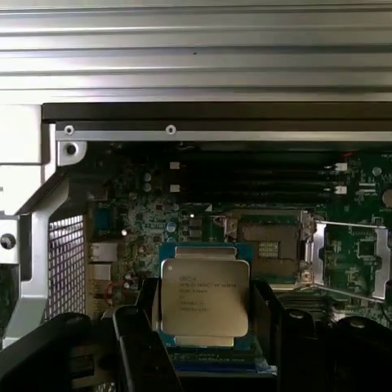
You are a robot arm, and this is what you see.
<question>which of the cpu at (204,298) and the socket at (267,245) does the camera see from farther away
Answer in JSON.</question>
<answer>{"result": "socket"}</answer>
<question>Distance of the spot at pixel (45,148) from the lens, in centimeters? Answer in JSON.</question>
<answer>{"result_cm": 15.6}</answer>
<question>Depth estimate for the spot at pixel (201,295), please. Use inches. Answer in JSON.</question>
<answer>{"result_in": 5.6}</answer>
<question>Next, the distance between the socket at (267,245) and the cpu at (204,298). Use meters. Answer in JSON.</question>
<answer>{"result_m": 0.172}</answer>
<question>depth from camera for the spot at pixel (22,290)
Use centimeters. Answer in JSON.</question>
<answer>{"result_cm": 17.1}</answer>
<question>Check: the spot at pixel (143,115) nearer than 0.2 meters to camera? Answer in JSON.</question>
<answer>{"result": true}</answer>
